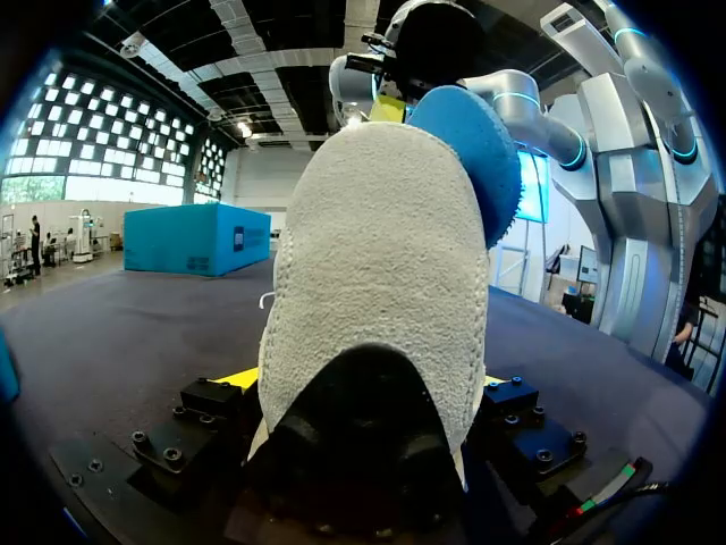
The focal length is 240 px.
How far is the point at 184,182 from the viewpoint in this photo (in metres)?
4.550

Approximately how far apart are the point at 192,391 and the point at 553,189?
144.53 inches

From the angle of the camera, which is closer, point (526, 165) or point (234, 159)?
point (526, 165)

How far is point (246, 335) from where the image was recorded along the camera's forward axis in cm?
19.2

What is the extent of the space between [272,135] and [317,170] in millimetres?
7106

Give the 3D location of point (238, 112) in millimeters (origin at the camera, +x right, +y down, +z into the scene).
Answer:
(-2960, -4005, 4234)

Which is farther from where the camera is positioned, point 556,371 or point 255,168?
point 255,168

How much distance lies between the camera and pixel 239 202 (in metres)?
5.866

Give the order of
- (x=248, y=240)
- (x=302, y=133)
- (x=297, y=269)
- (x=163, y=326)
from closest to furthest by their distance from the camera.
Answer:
(x=297, y=269) → (x=163, y=326) → (x=248, y=240) → (x=302, y=133)

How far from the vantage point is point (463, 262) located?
0.198 ft

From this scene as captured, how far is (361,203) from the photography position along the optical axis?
0.061 meters

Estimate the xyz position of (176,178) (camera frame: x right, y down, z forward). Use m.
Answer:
(-4.597, -2.476, 4.279)

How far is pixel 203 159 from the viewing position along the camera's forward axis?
15.915ft

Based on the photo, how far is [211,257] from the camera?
382 millimetres

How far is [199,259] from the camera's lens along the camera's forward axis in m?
0.379

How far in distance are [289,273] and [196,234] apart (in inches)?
16.94

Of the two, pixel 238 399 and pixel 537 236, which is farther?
pixel 537 236

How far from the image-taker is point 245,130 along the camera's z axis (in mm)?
5015

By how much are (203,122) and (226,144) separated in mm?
1211

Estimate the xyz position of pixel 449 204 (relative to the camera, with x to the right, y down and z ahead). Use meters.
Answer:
(0.025, -0.021, 0.063)

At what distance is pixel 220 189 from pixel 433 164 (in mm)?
7392

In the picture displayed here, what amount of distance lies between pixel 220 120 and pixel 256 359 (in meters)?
6.777

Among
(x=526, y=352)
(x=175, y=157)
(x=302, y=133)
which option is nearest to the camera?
(x=526, y=352)
